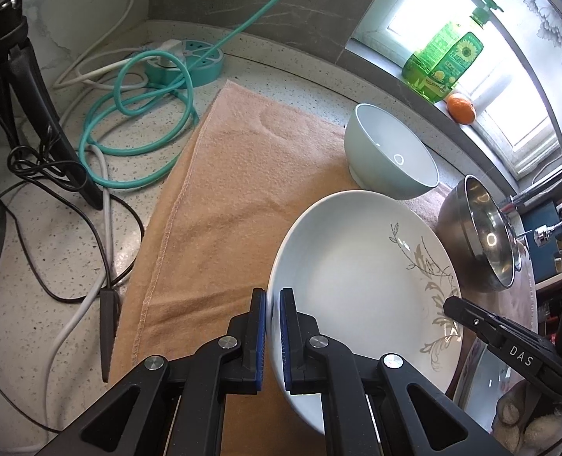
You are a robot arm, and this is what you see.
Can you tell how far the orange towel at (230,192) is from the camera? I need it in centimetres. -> 17.9 cm
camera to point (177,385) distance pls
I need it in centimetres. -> 6.0 cm
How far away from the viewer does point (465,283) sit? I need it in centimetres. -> 21.2 cm
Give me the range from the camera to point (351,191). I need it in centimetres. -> 16.7 cm
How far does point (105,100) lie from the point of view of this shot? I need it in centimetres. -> 21.3 cm
